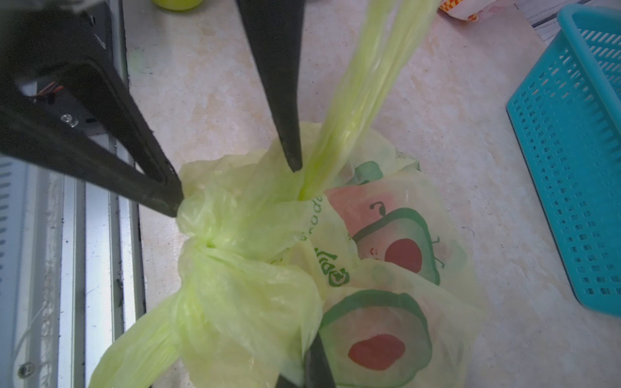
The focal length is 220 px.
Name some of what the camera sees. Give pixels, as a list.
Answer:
- handle strand [356, 110]

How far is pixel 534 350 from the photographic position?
0.221 meters

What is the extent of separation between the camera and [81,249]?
20.5cm

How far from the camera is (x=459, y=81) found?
0.333 m

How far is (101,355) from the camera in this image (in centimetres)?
18.2

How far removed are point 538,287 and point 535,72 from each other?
0.249m

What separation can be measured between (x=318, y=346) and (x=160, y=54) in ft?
1.193

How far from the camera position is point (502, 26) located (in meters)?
0.391

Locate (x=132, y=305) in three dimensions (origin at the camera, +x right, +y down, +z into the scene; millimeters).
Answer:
(-157, 85, 196)

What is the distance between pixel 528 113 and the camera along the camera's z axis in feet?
0.953

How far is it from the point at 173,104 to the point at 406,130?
0.974ft

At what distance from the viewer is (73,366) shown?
0.583 ft

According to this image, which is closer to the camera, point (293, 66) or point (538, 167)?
point (293, 66)

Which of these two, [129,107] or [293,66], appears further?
[129,107]

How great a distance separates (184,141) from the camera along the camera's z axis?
24.9cm

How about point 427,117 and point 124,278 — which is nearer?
point 124,278

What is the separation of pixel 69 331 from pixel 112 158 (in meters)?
0.207

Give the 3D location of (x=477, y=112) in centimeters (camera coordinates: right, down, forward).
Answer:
(25.0, -12.6, 31.8)
